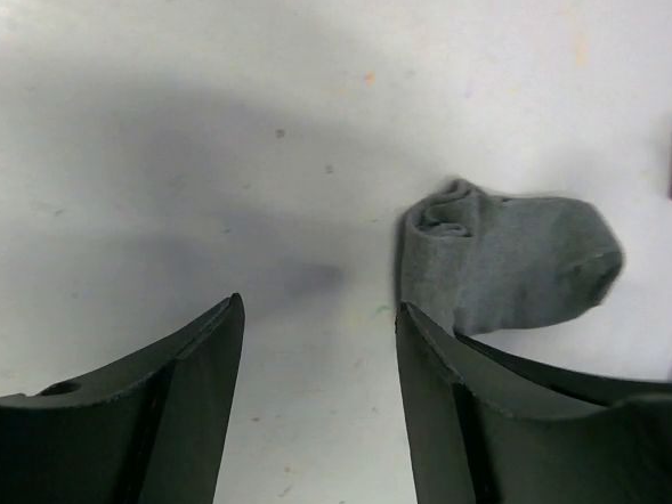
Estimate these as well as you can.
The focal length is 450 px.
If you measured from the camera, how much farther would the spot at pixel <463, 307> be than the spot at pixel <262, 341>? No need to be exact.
52 millimetres
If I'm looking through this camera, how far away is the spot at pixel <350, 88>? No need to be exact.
173 millimetres
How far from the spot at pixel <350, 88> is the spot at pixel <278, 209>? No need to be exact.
55 millimetres
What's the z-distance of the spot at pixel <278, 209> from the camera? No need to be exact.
174 millimetres
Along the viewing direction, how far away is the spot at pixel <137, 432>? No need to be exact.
71 millimetres
